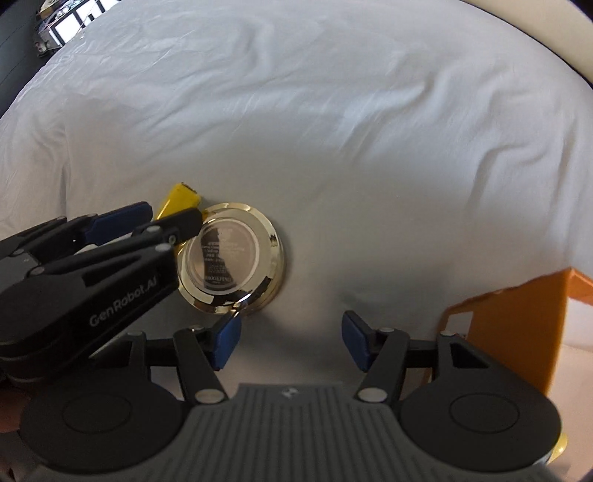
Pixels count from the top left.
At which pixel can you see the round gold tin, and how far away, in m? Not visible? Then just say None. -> <232, 258>, 0.169 m
